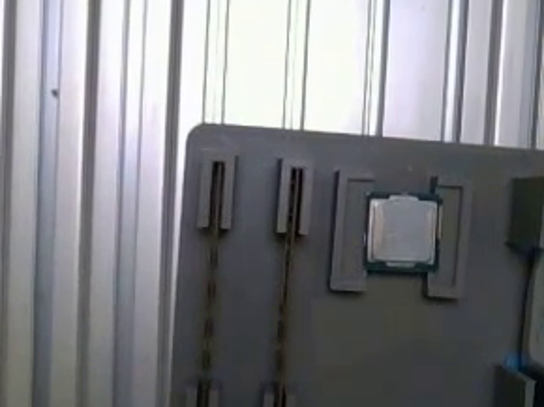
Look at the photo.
**Which side of the image centre is crowded by the processor chip located at column 402, row 222, left or right?**
Right.

**To blur out the processor chip located at column 402, row 222 for privacy, which half of the image can stay sharp, right or left?**
Left.

